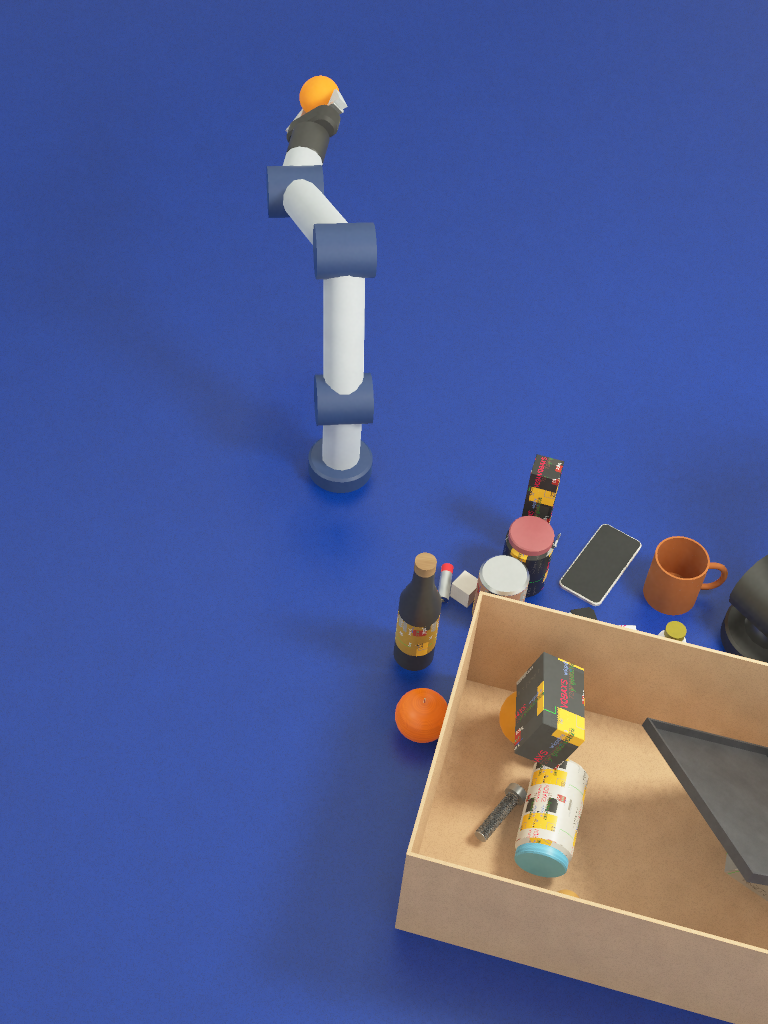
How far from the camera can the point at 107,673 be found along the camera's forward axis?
2.092m

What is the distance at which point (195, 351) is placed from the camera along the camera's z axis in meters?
2.507

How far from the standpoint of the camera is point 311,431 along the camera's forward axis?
7.894ft

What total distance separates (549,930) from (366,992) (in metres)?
0.252

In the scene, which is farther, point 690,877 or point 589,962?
point 690,877

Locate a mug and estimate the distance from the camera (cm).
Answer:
[683, 565], 223.7 cm

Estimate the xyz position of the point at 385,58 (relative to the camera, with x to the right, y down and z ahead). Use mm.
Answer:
(3, -971, 3081)

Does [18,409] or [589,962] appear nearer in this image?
[589,962]

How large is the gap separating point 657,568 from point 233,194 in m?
1.163

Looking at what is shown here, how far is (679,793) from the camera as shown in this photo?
2.019m

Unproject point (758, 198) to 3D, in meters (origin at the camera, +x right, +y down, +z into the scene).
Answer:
(0.743, -0.622, 2.856)

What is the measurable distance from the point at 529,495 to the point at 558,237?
0.783 meters

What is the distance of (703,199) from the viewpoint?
2.845 metres

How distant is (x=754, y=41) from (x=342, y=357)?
5.236 feet

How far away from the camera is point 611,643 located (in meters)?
1.954

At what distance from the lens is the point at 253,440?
7.830 ft

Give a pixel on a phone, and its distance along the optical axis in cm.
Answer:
(600, 565), 225.5 cm

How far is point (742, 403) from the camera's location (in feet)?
8.210
